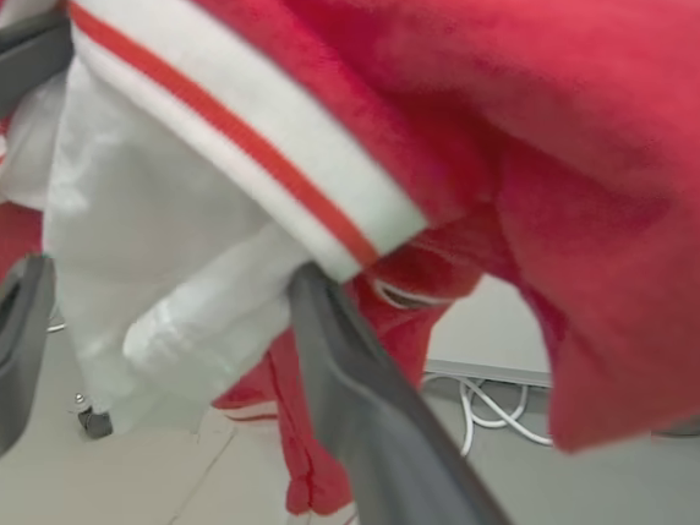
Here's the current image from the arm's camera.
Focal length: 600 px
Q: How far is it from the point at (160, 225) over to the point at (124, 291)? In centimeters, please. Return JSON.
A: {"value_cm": 1.9}
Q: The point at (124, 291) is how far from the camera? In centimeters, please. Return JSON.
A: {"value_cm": 12.1}
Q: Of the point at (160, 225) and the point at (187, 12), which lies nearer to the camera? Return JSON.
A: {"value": "point at (187, 12)"}
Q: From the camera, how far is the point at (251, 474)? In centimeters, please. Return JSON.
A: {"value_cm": 78.0}
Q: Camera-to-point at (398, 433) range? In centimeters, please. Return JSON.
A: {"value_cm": 8.0}
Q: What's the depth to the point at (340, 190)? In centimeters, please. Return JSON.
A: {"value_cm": 9.6}
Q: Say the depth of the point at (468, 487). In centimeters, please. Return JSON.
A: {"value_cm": 7.5}
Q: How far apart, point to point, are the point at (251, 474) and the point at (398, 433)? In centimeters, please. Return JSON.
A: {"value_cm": 75.6}
